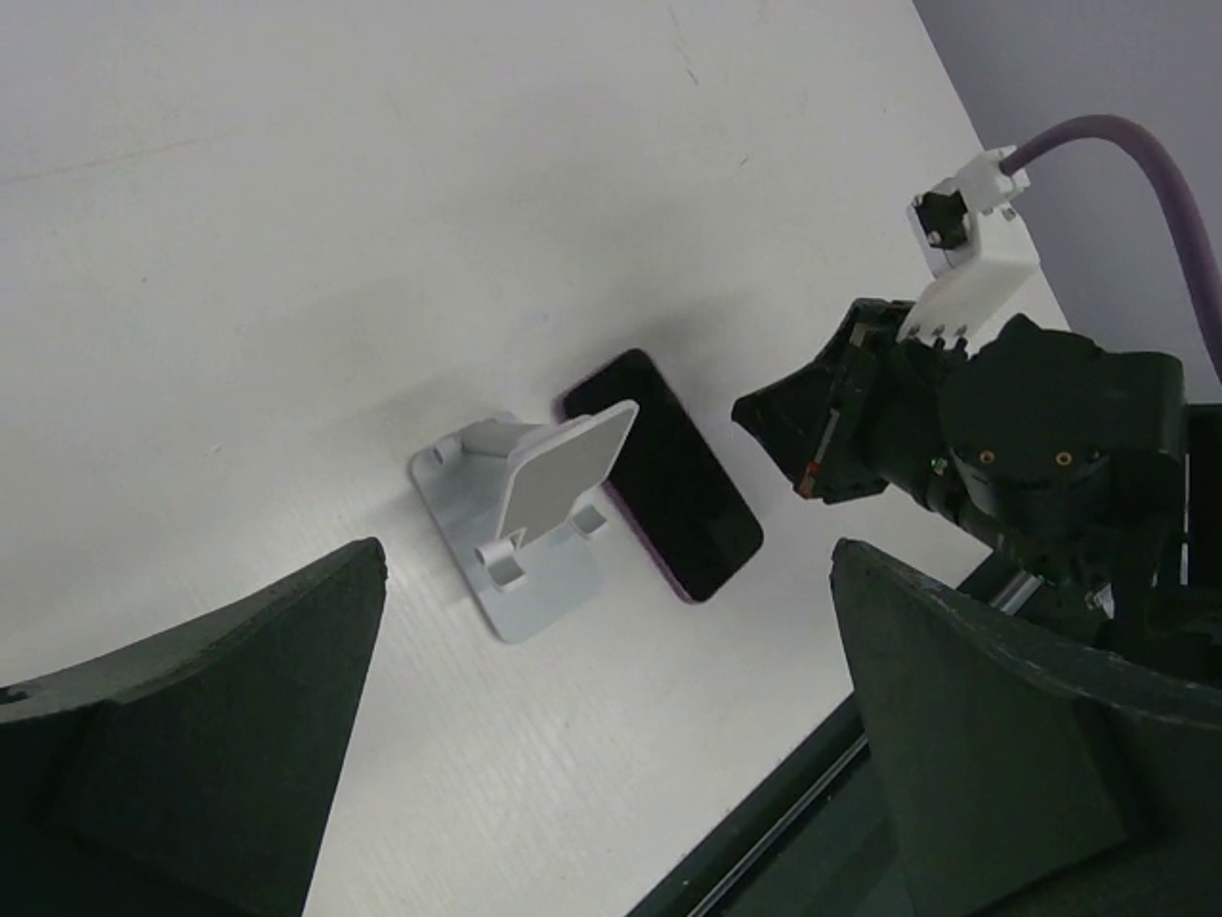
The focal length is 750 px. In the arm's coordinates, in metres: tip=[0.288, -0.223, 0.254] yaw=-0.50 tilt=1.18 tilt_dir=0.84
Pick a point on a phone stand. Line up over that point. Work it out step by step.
Phone stand: pixel (510, 495)
Going straight down, the gripper lands at: (372, 609)
Gap right in the picture ≈ 0.032 m
Gap up in the picture ≈ 0.040 m
Picture right, in the arm's axes = (cos(yaw), sin(yaw)) = (cos(-0.50), sin(-0.50)) = (0.878, -0.479)
Picture up, in the arm's axes = (-sin(yaw), cos(yaw)) = (0.479, 0.878)
Move = gap right × picture right + gap up × picture up = 0.032 × (0.878, -0.479) + 0.040 × (0.479, 0.878) = (0.047, 0.020) m
Target = tip + move = (0.288, -0.223) + (0.047, 0.020) = (0.335, -0.203) m
Length of the move = √(0.047² + 0.020²) = 0.051 m
Lined up already (within 0.02 m)? 0.051 ≥ 0.02, so no
